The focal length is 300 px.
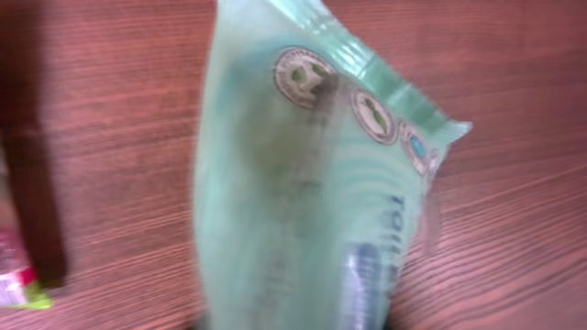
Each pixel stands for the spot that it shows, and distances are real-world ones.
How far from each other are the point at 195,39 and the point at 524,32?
0.270 m

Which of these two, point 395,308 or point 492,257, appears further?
point 492,257

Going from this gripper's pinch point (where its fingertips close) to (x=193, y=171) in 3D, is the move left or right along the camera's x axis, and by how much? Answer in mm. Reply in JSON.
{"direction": "left", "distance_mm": 60}

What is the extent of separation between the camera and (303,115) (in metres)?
0.191

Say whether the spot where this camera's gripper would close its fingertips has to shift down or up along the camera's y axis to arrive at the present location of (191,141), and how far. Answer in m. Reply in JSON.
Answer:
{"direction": "up", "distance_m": 0.048}

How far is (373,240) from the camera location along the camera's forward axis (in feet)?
0.751

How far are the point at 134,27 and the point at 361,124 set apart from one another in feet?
0.484

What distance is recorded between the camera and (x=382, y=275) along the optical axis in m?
0.240

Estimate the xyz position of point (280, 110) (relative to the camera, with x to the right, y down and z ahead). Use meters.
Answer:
(-0.009, -0.034, 0.186)

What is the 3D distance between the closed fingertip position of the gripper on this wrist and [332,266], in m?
0.127

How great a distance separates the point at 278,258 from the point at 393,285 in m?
0.114

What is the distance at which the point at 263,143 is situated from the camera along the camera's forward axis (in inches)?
7.32

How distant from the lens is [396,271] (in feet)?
0.812

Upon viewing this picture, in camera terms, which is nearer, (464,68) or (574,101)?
(464,68)

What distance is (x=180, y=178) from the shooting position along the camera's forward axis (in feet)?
0.580

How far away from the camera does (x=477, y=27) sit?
23.4cm

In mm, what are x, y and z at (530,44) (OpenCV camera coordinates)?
(207, -106, 257)

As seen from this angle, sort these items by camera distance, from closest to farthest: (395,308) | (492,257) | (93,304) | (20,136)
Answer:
(20,136) → (93,304) → (395,308) → (492,257)

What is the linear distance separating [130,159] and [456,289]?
29.7cm

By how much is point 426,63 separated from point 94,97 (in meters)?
0.219

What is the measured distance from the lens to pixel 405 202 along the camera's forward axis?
9.31 inches

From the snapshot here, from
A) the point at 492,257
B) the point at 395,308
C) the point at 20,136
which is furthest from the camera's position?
the point at 492,257

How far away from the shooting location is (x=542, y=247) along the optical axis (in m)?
0.317

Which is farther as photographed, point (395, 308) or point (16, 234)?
point (395, 308)

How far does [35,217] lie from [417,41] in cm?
26.3

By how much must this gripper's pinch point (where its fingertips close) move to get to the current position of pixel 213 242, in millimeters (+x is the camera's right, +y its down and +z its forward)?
(-50, 15, 92)

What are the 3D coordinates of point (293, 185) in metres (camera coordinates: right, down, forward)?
(0.000, 0.013, 0.195)
